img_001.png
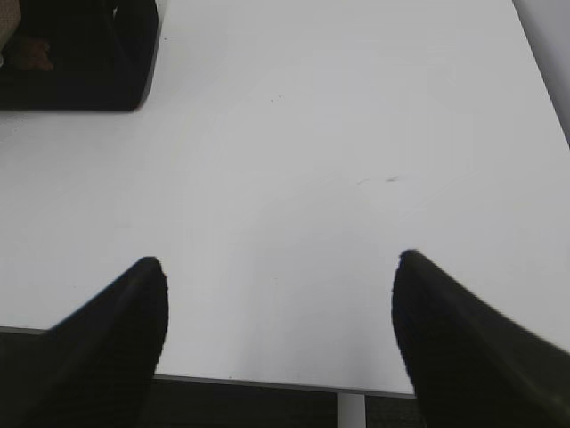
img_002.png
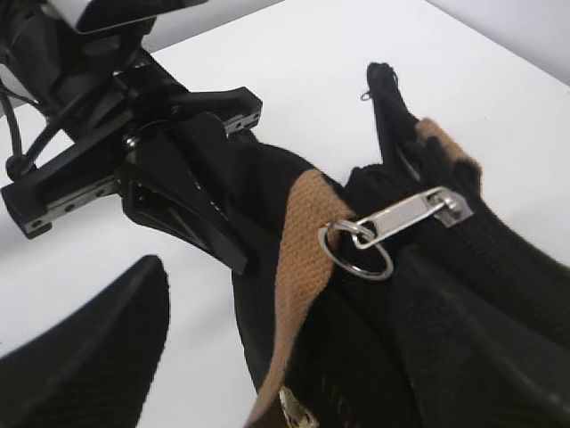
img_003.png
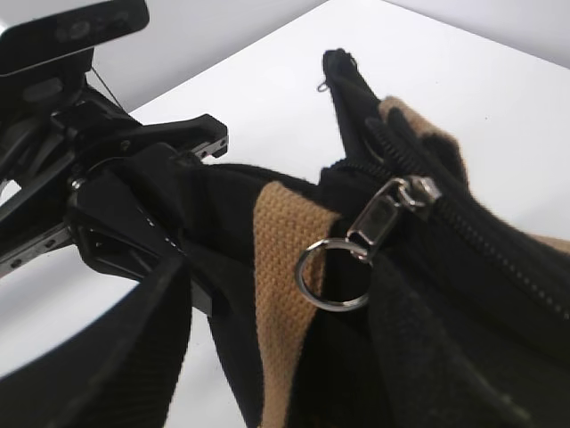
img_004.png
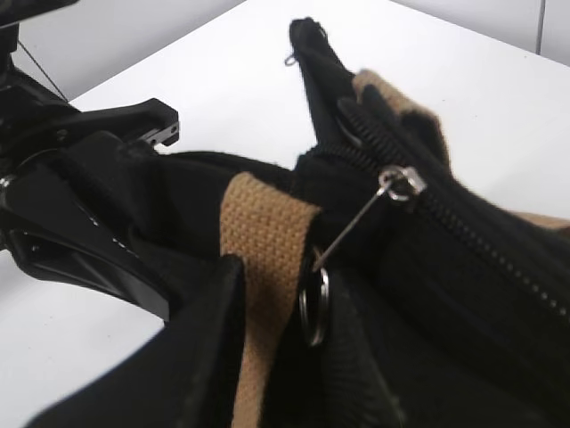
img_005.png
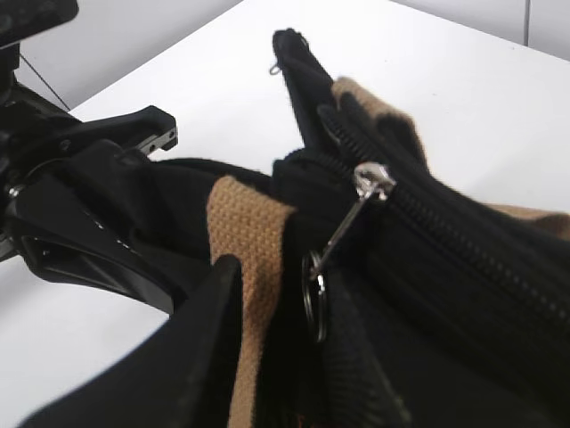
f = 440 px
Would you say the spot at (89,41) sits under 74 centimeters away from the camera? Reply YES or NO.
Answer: YES.
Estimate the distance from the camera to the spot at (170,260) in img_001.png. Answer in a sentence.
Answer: The spot at (170,260) in img_001.png sits 34 centimeters from the camera.
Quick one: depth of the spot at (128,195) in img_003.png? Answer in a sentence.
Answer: The z-distance from the camera to the spot at (128,195) in img_003.png is 17 centimeters.
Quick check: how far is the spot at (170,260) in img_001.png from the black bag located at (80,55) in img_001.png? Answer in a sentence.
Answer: The actual distance between the spot at (170,260) in img_001.png and the black bag located at (80,55) in img_001.png is close to 21 centimeters.
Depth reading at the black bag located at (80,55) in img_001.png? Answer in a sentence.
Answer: The estimated depth of the black bag located at (80,55) in img_001.png from the camera is 40 centimeters.
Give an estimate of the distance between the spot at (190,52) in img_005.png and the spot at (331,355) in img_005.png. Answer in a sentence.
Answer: The distance from the spot at (190,52) in img_005.png to the spot at (331,355) in img_005.png is 56 centimeters.
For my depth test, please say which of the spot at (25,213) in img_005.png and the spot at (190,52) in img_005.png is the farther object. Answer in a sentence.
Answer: Ranking the spot at (25,213) in img_005.png and the spot at (190,52) in img_005.png by depth, the farther comes out as the spot at (190,52) in img_005.png.
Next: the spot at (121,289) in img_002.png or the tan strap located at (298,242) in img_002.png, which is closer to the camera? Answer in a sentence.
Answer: Comparing the spot at (121,289) in img_002.png and the tan strap located at (298,242) in img_002.png, the smaller distance from the camera belongs to the spot at (121,289) in img_002.png.
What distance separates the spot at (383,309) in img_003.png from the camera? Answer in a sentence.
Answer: The distance from the camera to the spot at (383,309) in img_003.png is 11 centimeters.
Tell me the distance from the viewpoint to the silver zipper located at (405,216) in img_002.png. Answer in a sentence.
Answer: The silver zipper located at (405,216) in img_002.png is at a depth of 12 centimeters.
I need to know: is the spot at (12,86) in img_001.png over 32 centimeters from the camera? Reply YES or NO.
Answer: YES.
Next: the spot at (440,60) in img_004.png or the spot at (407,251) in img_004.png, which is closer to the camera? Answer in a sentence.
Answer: Of the spot at (440,60) in img_004.png and the spot at (407,251) in img_004.png, the shallower in depth is the spot at (407,251) in img_004.png.
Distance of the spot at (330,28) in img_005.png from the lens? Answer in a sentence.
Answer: The distance between the lens and the spot at (330,28) in img_005.png is 54 centimeters.
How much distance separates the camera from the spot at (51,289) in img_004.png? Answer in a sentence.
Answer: The spot at (51,289) in img_004.png appears at a camera distance of 35 centimeters.
